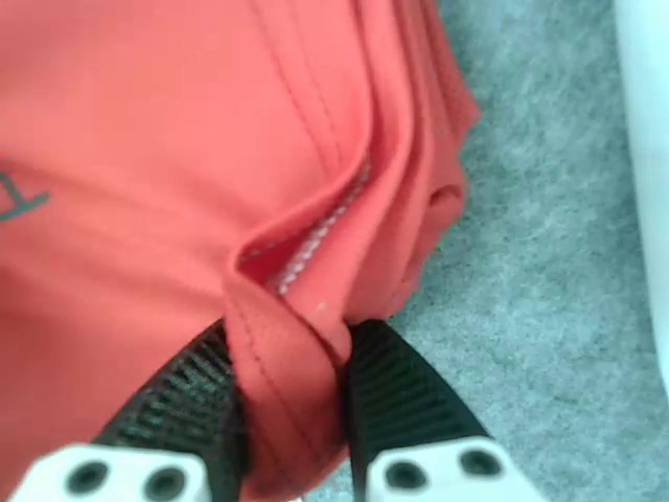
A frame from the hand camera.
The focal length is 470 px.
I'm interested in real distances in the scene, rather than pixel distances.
How far is the spot at pixel (127, 99) to the spot at pixel (284, 311)? Round it. Roughly 5 centimeters.
How far does the red shirt at (294, 303) lie from the point of view of this shot? Round it. Roughly 10 centimeters.
Guess how far the spot at pixel (232, 298) is from the lens. Round it. Roughly 10 centimeters.
